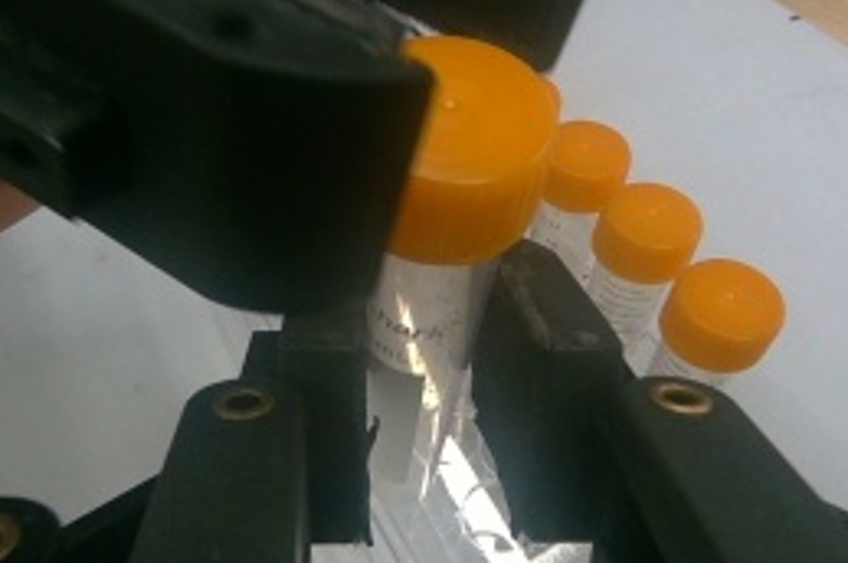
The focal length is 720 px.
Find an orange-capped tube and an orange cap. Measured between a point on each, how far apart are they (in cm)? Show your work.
Orange-capped tube: at (646, 234), depth ≈ 14.4 cm
Orange cap: at (725, 309), depth ≈ 13.3 cm
Gap across the image ≈ 1.9 cm
Depth gap = 14.4 - 13.3 = 1.1 cm
Total distance = √(gap across the image² + depth gap²) = √(1.9² + 1.1²) = 2.2 cm
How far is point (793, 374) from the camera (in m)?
0.261
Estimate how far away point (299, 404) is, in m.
0.072
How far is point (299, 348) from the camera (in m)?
0.075
